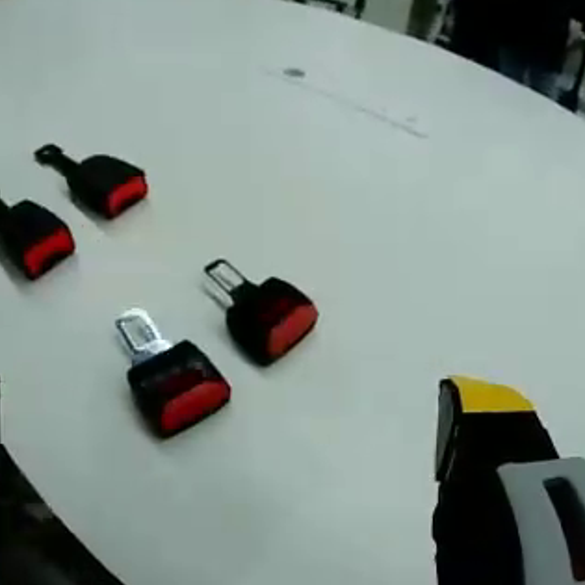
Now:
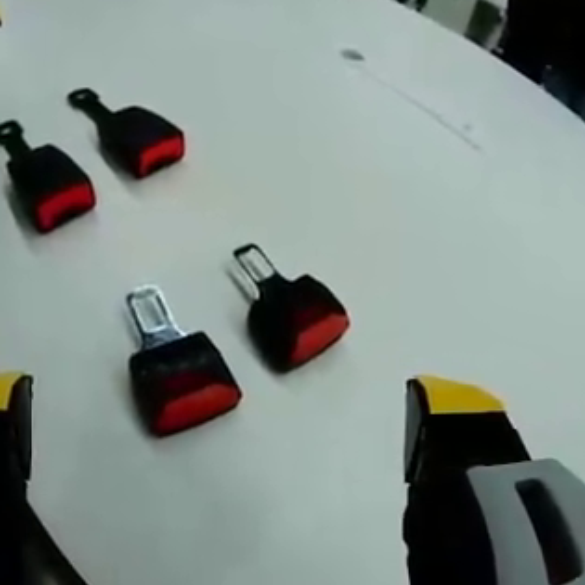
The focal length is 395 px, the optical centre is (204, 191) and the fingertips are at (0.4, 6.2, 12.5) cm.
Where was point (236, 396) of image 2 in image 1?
[227, 391]
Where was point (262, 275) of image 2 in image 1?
[233, 285]
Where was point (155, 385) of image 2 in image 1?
[154, 394]
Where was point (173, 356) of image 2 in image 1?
[165, 365]
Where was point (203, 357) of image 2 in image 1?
[191, 361]
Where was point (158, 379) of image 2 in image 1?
[156, 388]
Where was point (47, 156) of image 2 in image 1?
[25, 211]
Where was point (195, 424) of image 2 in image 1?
[195, 422]
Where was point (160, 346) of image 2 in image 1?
[151, 358]
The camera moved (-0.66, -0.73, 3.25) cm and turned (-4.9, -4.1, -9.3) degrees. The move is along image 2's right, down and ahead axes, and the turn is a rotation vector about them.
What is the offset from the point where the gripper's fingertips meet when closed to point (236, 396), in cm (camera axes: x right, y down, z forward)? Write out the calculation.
Same point in image 1: (227, 391)
Lens distortion: large, but it has little effect on this depth
With the camera's turn undone = (227, 391) rotated by (4.9, 4.1, 9.3) degrees = (225, 354)
Parallax in y = 354 - 396 = -42 px
Pixels from centre = 354 - 191 = 163 px
Depth = (focal length * move down - pixels from centre * move ahead) / parallax = (395 * (-0.73) - 163 * 3.25) / (-42) = (-288.35 - 529.75) / (-42) = -818.1 / (-42) = 19.5 cm
Right of the camera ≈ 1.8 cm
Down from the camera ≈ 11.2 cm
From the fingertips = (right, down, depth) - fingertips = (1.8, 11.2, 19.5) - (0.4, 6.2, 12.5) = (1.4, 5.0, 7.0) cm
If I closed now, would that point be between the fingertips? no
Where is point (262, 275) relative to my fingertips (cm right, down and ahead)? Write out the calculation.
Same point in image 1: (233, 285)
Lens distortion: small
With the camera's turn undone = (233, 285) rotated by (4.9, 4.1, 9.3) degrees = (248, 256)
Parallax in y = 256 - 275 = -19 px
Pixels from centre = 256 - 191 = 65 px
Depth = (focal length * move down - pixels from centre * move ahead) / parallax = (395 * (-0.73) - 65 * 3.25) / (-19) = (-288.35 - 211.25) / (-19) = -499.6 / (-19) = 26.3 cm
Right of the camera ≈ 4.0 cm
Down from the camera ≈ 5.7 cm
From the fingertips = (right, down, depth) - fingertips = (4.0, 5.7, 26.3) - (0.4, 6.2, 12.5) = (3.6, -0.5, 13.8) cm
If I closed now, would that point be between the fingertips? no
